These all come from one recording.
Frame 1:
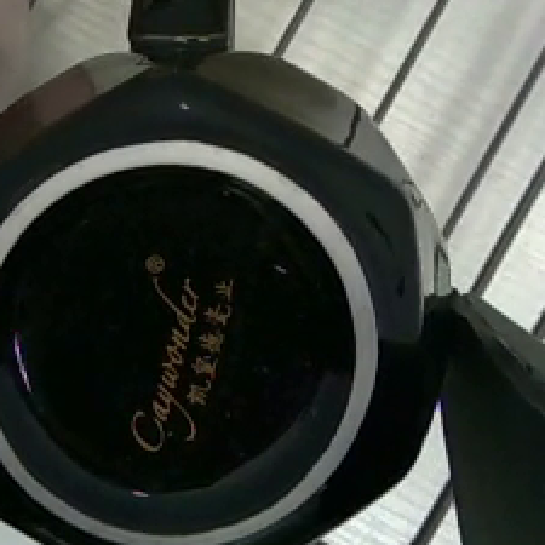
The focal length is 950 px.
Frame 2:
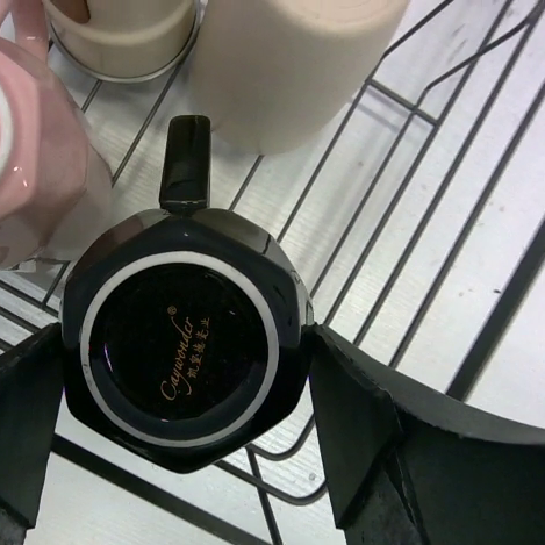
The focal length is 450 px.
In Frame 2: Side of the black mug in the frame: left.
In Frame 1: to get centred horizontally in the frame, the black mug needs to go right.
